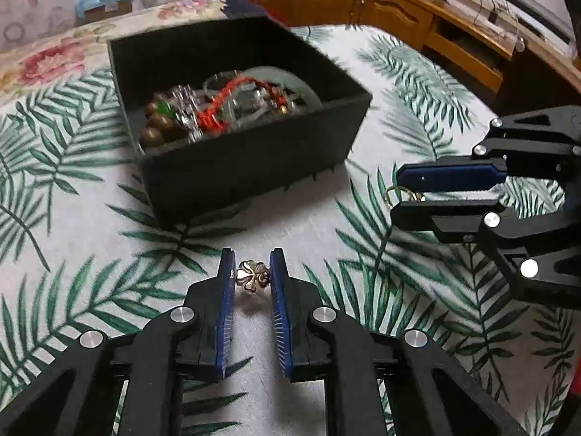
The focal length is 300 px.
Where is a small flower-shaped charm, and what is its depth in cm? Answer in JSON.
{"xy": [252, 277], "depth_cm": 13.0}
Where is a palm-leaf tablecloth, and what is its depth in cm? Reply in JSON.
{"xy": [11, 242], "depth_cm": 13.4}
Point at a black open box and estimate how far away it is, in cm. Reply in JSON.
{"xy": [253, 164], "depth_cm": 14.6}
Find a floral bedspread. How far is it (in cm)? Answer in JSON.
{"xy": [26, 67], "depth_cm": 78.4}
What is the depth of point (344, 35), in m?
0.345
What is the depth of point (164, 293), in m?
0.131
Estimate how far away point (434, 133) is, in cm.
23.4
